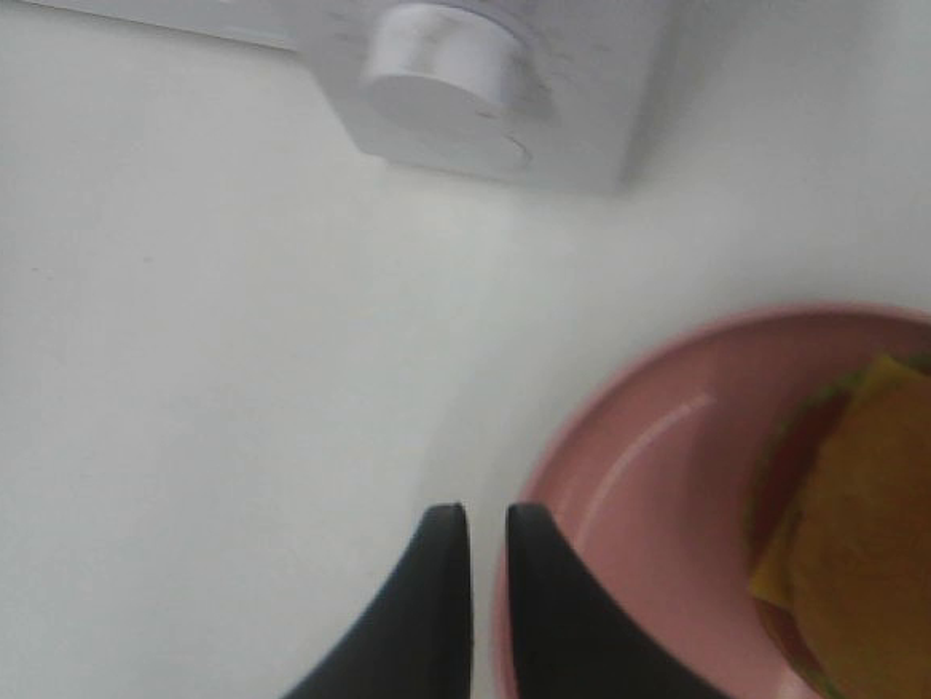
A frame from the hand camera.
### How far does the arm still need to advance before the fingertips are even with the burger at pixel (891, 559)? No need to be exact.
approx. 2 in

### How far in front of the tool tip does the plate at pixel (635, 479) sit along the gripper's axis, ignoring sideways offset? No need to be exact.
approx. 6 in

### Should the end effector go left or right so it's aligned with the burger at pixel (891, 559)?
right

